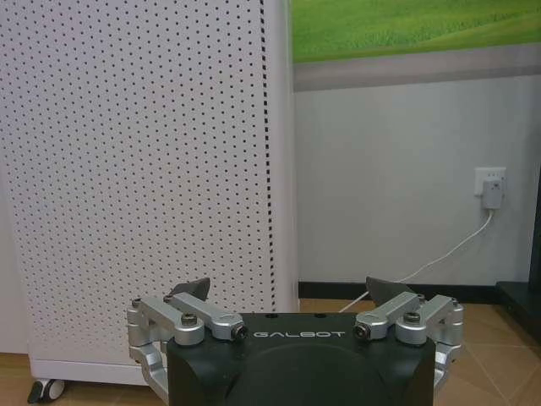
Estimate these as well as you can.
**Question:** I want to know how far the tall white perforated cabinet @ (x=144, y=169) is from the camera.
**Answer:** In this image, the depth of the tall white perforated cabinet @ (x=144, y=169) is roughly 22.9 in.

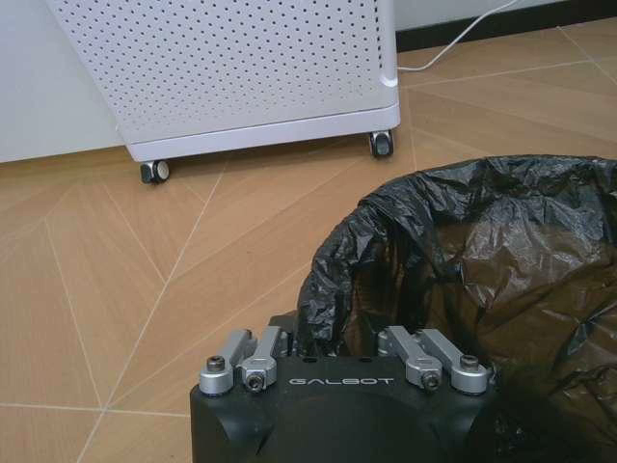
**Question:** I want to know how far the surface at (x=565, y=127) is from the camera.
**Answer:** In this image, the depth of the surface at (x=565, y=127) is roughly 26.8 in.

